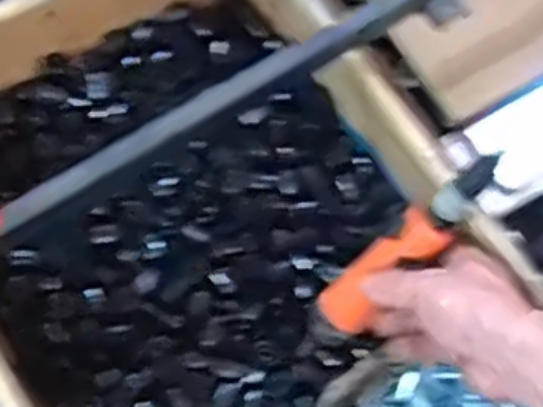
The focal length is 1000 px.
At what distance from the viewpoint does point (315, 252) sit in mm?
812

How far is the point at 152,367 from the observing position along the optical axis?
0.794m

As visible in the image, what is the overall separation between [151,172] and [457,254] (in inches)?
10.48

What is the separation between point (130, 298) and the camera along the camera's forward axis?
0.799 m

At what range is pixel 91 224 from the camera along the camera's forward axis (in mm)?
804

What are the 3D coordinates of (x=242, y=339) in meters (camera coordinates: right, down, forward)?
(-0.023, 0.109, 0.802)

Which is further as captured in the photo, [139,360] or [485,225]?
[139,360]

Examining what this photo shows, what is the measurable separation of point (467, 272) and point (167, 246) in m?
0.266

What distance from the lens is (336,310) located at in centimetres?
75.4

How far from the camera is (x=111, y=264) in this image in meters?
0.802

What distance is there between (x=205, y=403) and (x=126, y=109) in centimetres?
25.3

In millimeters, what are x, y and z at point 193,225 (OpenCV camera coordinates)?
(-64, 18, 818)

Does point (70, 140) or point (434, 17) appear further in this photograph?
point (70, 140)

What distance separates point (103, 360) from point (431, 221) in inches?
10.89

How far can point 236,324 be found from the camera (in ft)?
2.647

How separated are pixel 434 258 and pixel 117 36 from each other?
1.116 ft

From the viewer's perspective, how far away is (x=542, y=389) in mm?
586

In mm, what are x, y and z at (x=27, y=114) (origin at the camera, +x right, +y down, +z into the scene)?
(-198, -73, 822)

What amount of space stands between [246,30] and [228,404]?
0.323 meters

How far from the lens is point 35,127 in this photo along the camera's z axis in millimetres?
825

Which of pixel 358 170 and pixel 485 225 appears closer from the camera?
pixel 485 225
